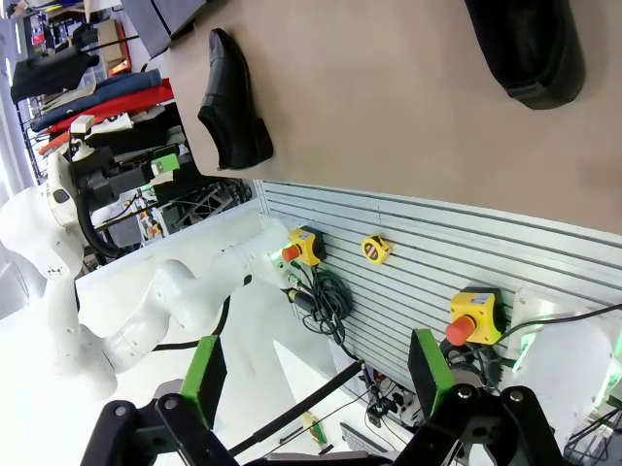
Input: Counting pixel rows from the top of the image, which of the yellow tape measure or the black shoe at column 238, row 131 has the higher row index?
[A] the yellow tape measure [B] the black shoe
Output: [A]
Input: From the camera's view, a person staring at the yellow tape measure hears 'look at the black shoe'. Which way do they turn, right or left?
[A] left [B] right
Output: [A]
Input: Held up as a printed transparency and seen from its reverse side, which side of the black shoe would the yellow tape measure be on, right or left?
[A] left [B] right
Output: [A]
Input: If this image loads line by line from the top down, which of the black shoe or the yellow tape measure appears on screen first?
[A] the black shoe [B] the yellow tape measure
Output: [A]
